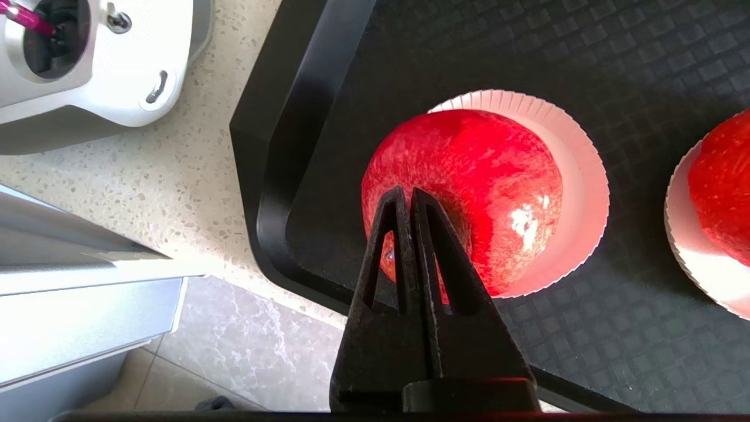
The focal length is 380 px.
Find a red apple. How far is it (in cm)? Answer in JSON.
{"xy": [462, 154], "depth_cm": 13.6}
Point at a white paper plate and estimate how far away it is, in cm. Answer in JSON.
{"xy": [715, 270], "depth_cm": 19.0}
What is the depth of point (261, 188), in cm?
20.8
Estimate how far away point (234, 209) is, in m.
0.237
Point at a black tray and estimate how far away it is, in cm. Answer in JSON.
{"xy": [629, 341], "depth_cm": 20.5}
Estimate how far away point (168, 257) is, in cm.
24.5
